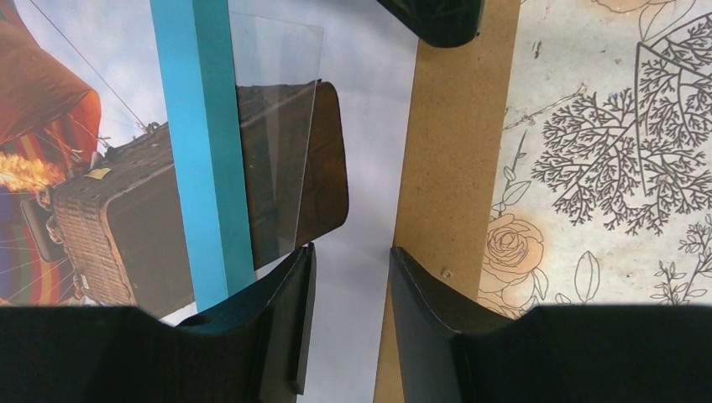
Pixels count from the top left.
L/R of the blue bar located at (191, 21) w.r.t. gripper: left
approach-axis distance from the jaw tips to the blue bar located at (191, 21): 0.05 meters
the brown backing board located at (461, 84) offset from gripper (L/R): 0.04 meters right
